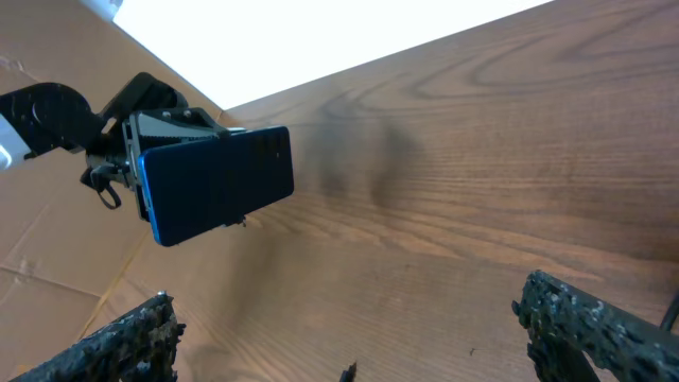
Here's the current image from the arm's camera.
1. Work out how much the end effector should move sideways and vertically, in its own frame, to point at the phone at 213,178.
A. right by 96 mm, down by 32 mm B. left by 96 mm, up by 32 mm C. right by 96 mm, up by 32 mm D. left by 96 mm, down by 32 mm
D
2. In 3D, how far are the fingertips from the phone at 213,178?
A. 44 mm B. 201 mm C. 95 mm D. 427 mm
B
